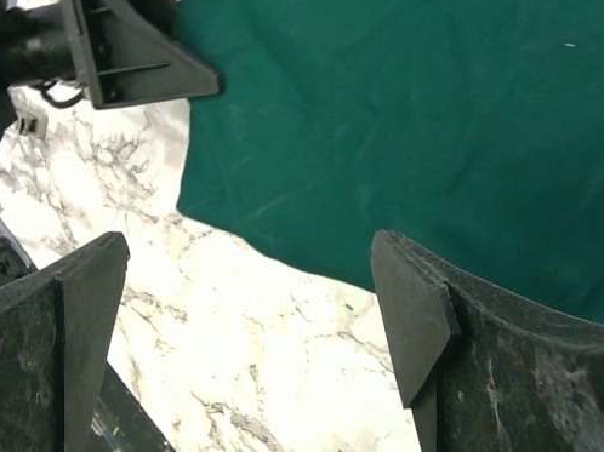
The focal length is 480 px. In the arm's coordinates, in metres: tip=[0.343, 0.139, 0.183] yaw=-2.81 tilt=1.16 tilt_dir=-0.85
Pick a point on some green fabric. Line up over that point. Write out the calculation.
Green fabric: pixel (517, 137)
Going straight down, the gripper lands at: (444, 239)
Error right in the picture ≈ 0.053 m
Error up in the picture ≈ 0.044 m
Picture right, in the arm's axes = (cos(yaw), sin(yaw)) = (cos(-2.81), sin(-2.81)) = (-0.946, -0.326)
Picture up, in the arm's axes = (-sin(yaw), cos(yaw)) = (0.326, -0.946)
Move = error right * picture right + error up * picture up = 0.053 * (-0.946, -0.326) + 0.044 * (0.326, -0.946) = (-0.036, -0.059) m
Goal = tip + move = (0.343, 0.139) + (-0.036, -0.059) = (0.307, 0.080) m
Distance to move = sqrt((-0.036)^2 + (-0.059)^2) = 0.069 m
Already lined up (within 0.02 m)? 0.069 >= 0.02, so no
